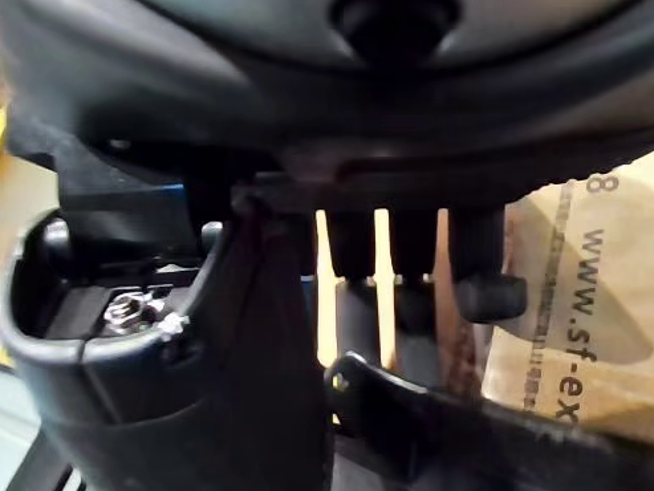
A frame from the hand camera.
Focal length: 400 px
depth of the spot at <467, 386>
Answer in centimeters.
11 centimeters

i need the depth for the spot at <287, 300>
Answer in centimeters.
7 centimeters

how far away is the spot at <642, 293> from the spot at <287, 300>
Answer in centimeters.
10 centimeters

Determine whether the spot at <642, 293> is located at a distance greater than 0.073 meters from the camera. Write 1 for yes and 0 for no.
1

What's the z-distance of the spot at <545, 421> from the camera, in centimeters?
9 centimeters

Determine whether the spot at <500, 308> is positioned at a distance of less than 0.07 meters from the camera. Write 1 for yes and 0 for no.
0

